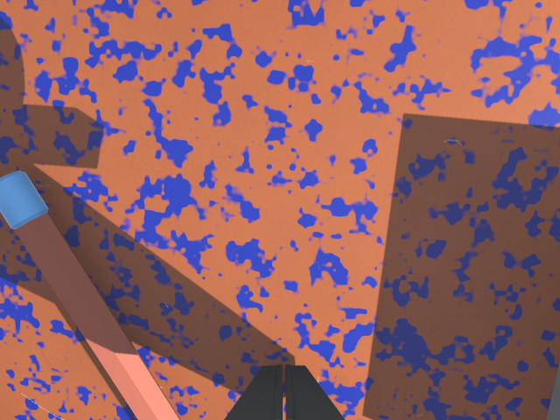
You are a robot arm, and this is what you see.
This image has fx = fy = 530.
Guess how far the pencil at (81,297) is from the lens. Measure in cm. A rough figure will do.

14 cm

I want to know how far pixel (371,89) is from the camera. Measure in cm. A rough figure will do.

13 cm

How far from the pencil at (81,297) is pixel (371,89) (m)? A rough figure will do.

0.09 m

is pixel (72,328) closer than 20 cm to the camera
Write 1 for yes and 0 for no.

1

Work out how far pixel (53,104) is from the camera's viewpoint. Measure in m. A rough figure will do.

0.14 m

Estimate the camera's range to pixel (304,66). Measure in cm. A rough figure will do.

13 cm

